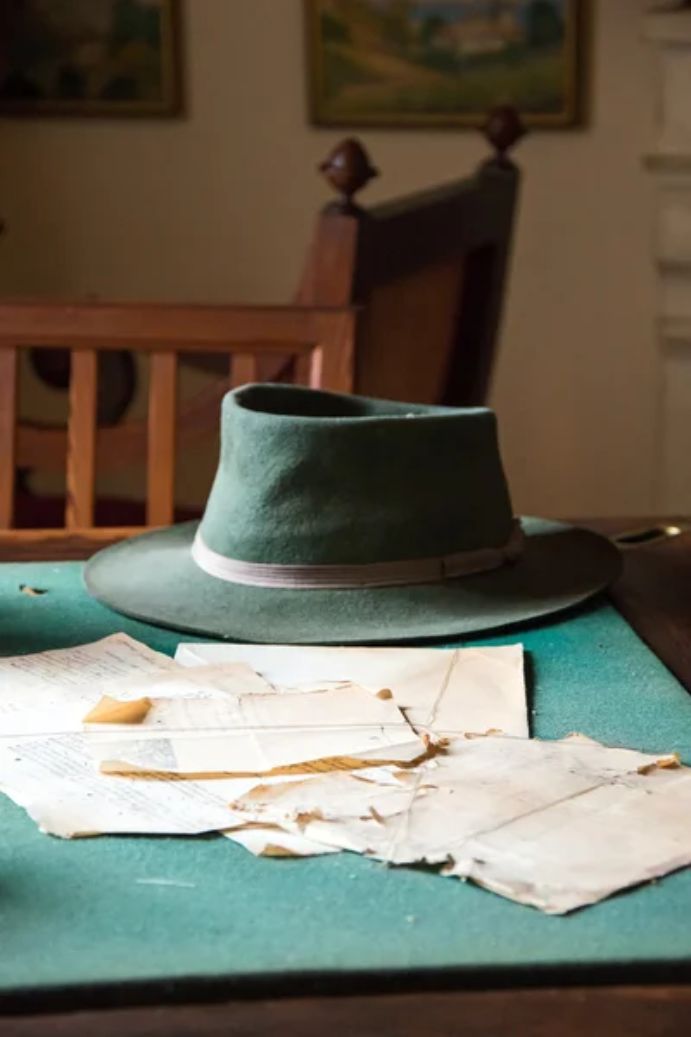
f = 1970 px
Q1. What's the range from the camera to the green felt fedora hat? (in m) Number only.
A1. 1.21

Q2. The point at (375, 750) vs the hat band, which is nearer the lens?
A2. point at (375, 750)

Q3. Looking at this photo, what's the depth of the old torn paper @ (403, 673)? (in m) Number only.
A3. 1.09

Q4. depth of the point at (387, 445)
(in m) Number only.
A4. 1.21

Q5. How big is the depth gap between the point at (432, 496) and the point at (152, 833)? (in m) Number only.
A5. 0.31

